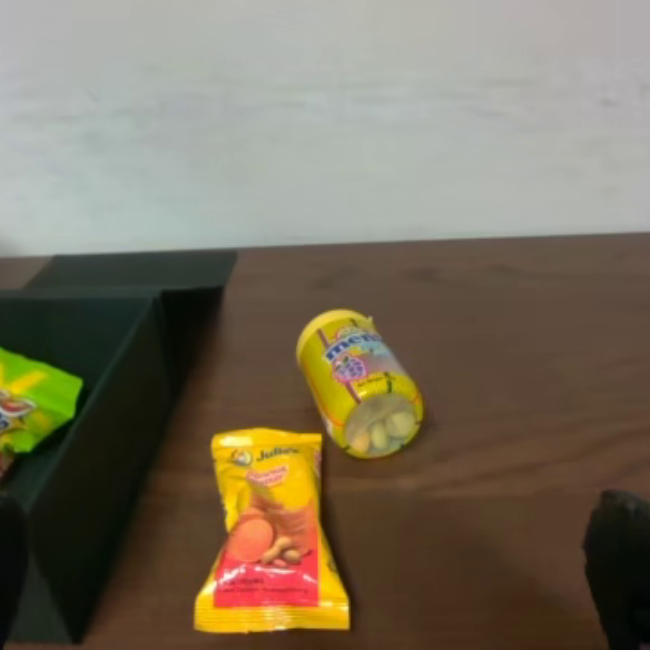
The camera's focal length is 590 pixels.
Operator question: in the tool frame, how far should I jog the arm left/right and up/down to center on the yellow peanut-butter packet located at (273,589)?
left 0.4in and down 5.3in

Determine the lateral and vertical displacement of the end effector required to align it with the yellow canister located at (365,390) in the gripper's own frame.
right 1.4in and down 3.6in

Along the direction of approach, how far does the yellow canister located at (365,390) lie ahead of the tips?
7.7in

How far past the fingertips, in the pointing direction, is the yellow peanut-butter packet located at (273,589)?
4.2in

